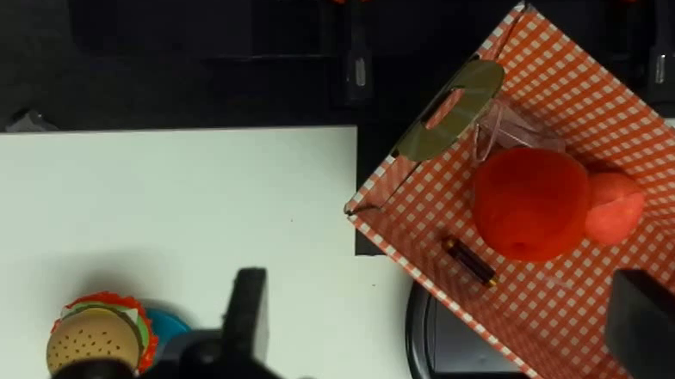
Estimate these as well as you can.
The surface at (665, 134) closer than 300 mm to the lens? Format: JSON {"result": false}
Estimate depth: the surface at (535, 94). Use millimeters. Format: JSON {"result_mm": 470}
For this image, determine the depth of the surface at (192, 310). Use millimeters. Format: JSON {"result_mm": 521}
